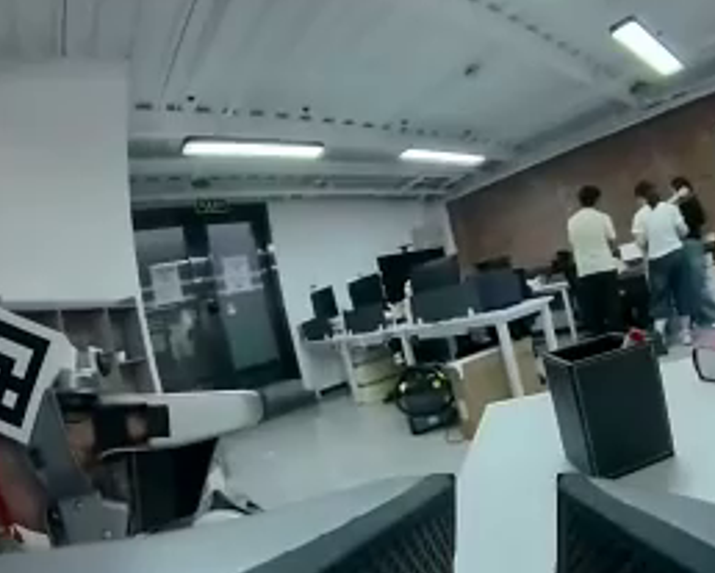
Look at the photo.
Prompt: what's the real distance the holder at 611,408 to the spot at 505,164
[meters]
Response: It's about 5.170 meters.

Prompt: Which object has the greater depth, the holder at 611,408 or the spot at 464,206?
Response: Farther: the spot at 464,206

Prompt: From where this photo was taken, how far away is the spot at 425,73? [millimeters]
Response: Around 3430 millimeters.

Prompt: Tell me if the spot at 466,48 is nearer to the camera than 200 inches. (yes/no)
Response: Yes.

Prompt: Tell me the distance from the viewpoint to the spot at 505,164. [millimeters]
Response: Looks like 4936 millimeters.

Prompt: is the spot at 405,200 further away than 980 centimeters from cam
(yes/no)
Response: No.

